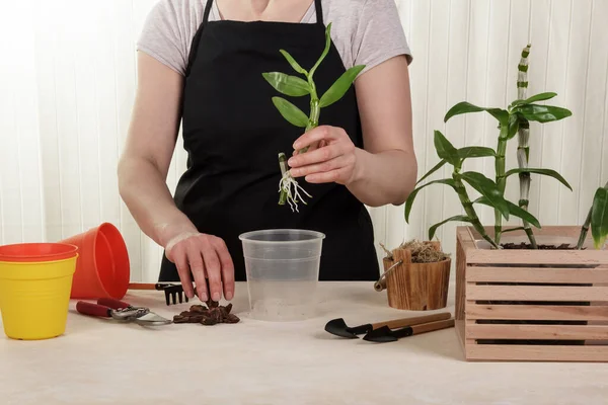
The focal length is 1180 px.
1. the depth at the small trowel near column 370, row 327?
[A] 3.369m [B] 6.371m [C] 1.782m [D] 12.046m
[C] 1.782m
